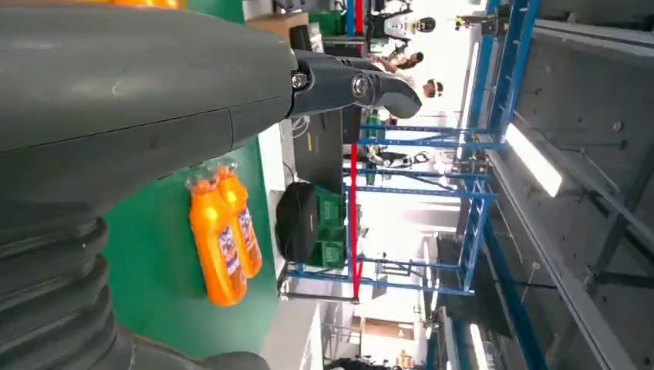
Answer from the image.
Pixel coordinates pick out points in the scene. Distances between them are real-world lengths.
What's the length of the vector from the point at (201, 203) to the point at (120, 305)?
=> Looks like 201 mm.
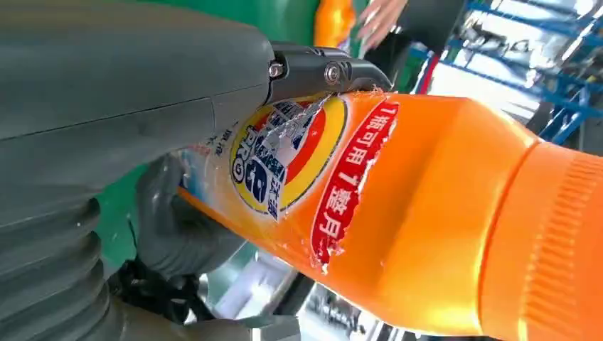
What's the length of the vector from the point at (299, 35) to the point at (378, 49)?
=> Looks like 480 mm.
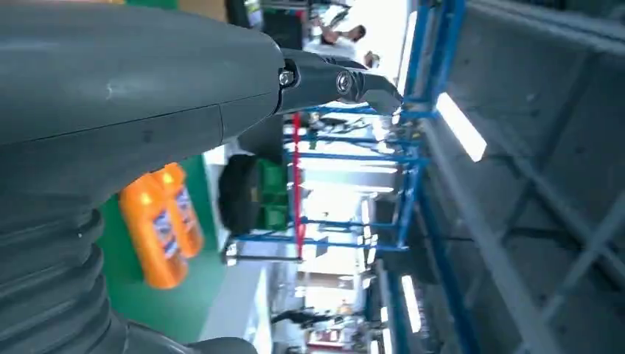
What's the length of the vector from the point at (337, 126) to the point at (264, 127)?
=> Looks like 2974 mm.
